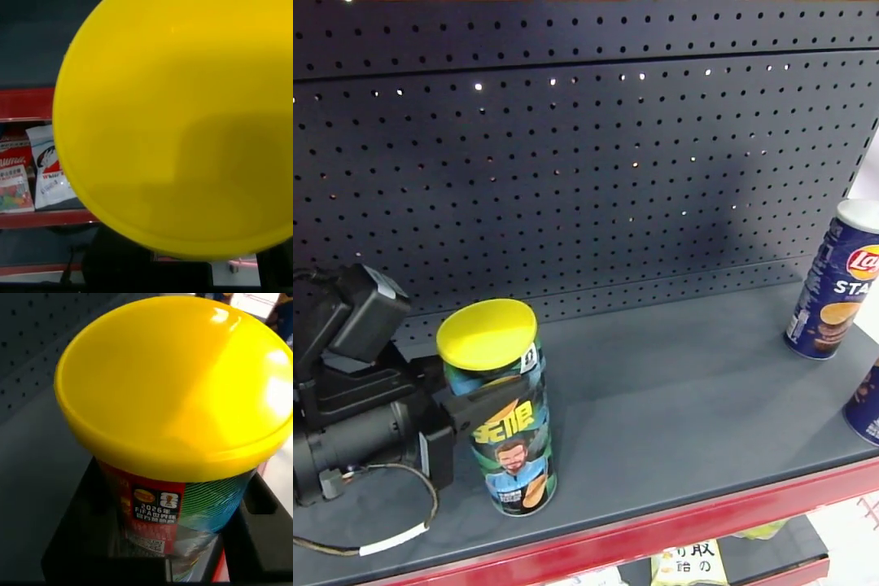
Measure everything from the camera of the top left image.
Which of these is closer to the viewer: the surface at (44,251) or the surface at (59,199)?
the surface at (59,199)
In this picture, how far from the camera is the surface at (7,12)?
0.444 m
Along the camera's depth axis, how much farther is the surface at (41,251) than the surface at (26,111)?
0.721 m
Depth to the surface at (68,233), please.
1.073 m
